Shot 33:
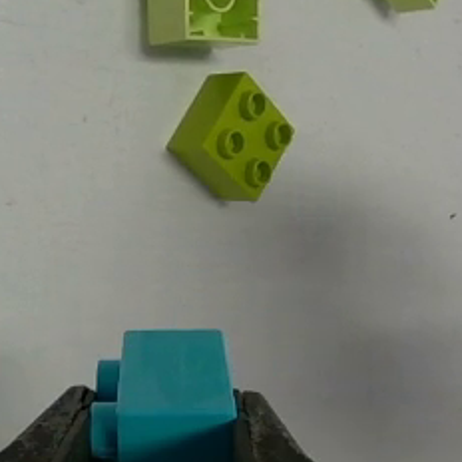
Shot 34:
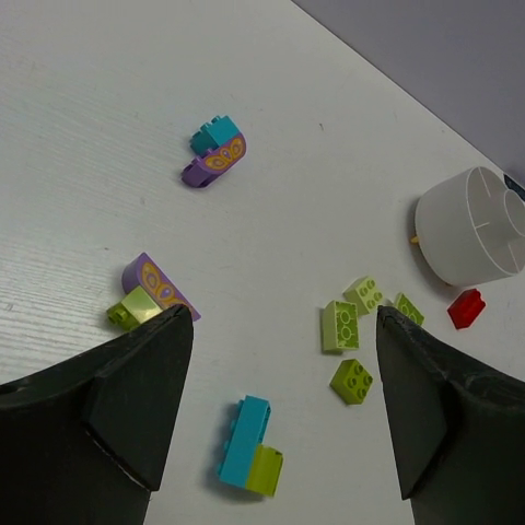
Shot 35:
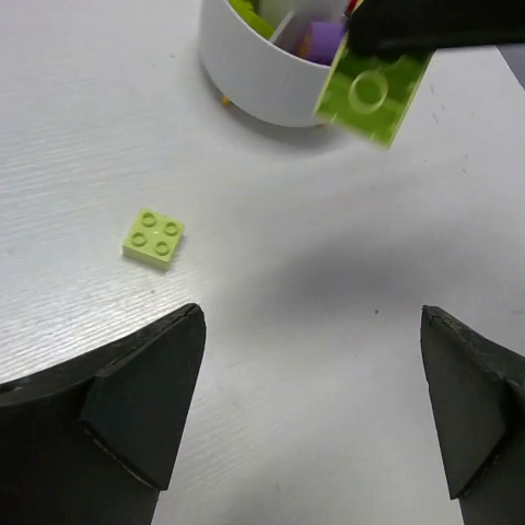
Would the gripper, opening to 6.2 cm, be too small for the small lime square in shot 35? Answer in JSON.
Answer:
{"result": false}
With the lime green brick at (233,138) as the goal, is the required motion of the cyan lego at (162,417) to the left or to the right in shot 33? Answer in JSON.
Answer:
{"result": "right"}
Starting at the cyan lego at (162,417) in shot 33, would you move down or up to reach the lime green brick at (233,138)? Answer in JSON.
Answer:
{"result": "up"}
